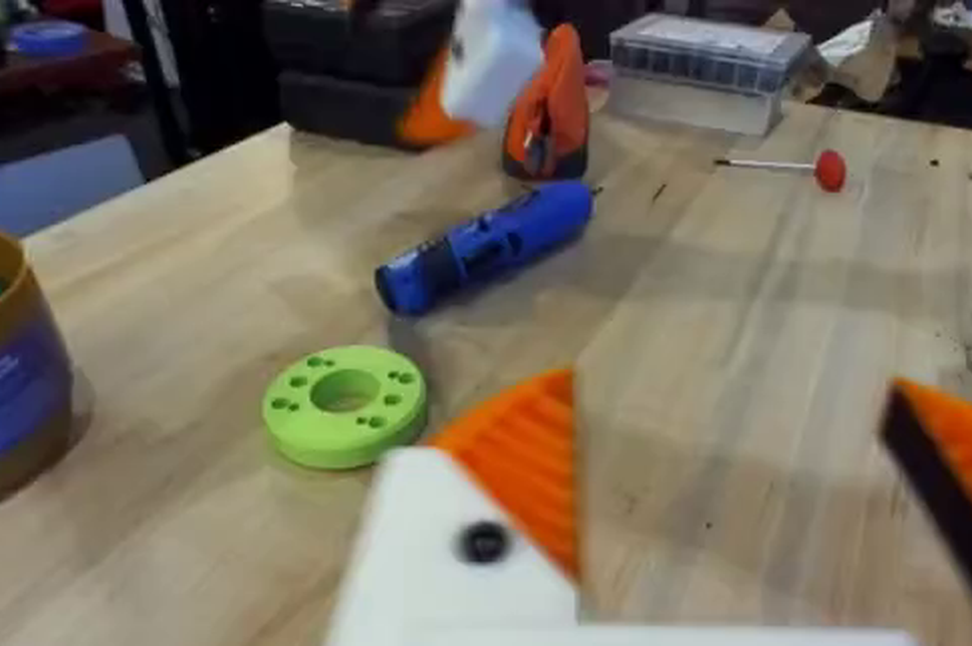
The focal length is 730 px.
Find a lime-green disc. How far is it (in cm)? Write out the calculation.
Location: (344, 410)
Edge pixels: (264, 407), (424, 407)
Size in the image = 424 - 264 = 160 px
Physical size ≈ 8.8 cm
Distance from the camera = focal length · physical size / size in the image = 730 · 8.8 / 160 = 40.2 cm
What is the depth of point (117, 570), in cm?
33.4
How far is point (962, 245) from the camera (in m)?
0.62
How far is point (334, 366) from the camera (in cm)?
42.6
